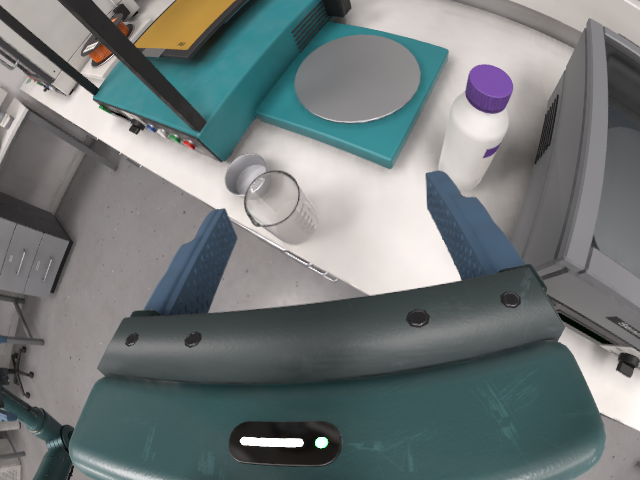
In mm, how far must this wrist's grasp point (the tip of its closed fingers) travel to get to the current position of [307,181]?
314

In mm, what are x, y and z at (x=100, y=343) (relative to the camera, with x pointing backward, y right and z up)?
(-1501, -1364, -643)

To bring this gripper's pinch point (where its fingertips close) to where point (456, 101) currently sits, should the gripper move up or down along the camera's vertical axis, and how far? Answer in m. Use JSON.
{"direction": "up", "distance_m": 0.127}

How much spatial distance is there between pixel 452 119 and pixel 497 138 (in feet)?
0.17

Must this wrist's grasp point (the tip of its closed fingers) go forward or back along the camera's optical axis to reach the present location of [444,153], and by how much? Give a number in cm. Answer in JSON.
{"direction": "forward", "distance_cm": 20.1}

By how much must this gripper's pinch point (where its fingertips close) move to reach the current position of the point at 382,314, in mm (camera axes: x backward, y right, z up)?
(91, 10, -32)

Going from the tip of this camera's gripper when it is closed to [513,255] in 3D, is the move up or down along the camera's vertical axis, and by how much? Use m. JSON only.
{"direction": "down", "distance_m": 0.021}

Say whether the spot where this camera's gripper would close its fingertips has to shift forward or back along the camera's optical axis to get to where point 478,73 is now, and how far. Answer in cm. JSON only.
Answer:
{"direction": "forward", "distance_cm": 7.8}

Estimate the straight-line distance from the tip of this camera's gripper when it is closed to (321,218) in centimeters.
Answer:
28.5

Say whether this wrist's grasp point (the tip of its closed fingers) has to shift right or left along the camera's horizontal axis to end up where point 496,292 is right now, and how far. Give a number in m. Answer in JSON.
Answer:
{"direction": "right", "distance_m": 0.035}

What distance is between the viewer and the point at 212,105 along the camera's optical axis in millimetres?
416

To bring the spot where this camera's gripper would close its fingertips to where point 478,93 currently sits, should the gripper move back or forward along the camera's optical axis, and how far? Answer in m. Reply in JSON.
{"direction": "forward", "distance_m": 0.077}

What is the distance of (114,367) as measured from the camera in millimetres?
61

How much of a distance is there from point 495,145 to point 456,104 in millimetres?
61

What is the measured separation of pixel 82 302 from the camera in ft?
5.31

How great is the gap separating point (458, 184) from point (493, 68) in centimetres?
17.6

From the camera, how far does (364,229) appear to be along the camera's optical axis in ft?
1.37

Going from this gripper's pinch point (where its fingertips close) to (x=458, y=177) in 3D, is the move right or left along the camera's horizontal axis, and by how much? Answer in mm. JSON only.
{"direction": "right", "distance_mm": 175}

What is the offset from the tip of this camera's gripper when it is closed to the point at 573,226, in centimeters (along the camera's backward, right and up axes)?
(-2.1, 18.4, -0.7)

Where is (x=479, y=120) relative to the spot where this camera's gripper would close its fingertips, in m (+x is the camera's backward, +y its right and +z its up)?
(-0.105, 0.152, 0.099)
